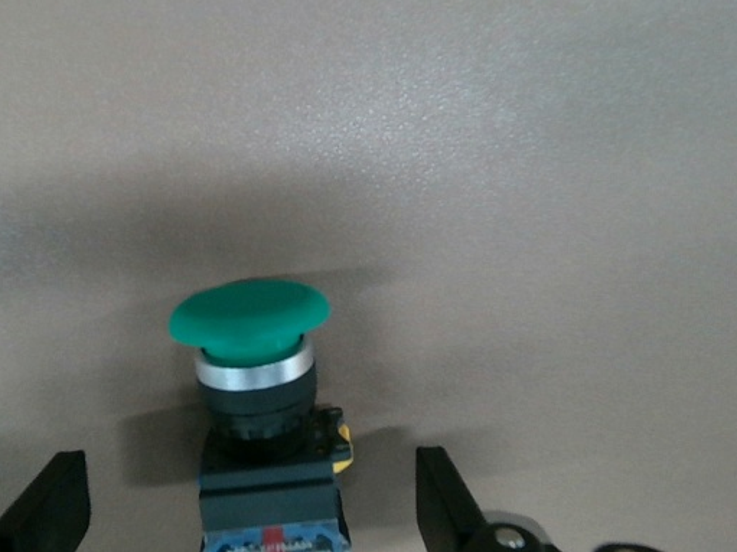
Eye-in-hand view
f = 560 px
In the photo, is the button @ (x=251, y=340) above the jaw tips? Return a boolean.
true

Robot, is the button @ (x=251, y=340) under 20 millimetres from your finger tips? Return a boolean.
false

